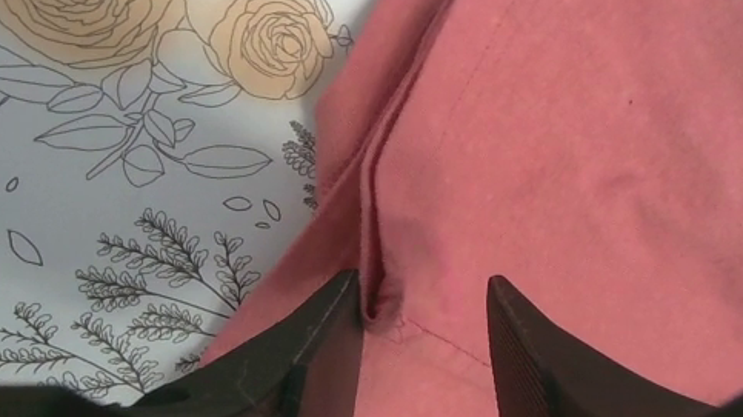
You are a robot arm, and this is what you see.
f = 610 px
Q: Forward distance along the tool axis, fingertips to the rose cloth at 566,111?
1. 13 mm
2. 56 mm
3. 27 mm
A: 2.
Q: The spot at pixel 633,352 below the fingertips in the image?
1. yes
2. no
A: 1.
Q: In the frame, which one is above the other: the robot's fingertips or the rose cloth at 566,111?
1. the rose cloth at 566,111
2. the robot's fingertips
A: 1.
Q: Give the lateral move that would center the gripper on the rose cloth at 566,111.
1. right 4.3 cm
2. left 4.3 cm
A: 1.
